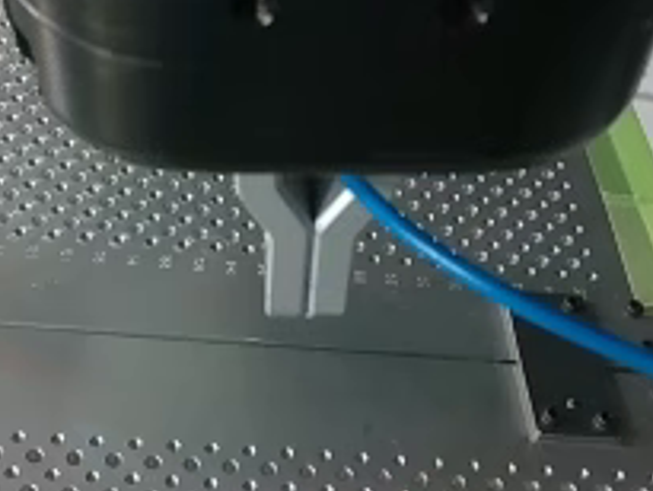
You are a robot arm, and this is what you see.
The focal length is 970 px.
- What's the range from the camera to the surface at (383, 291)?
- Roughly 59.5 cm from the viewpoint.
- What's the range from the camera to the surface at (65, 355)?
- Roughly 52.2 cm from the viewpoint.
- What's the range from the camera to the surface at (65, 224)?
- Roughly 58.2 cm from the viewpoint.
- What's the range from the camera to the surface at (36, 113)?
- Roughly 64.2 cm from the viewpoint.
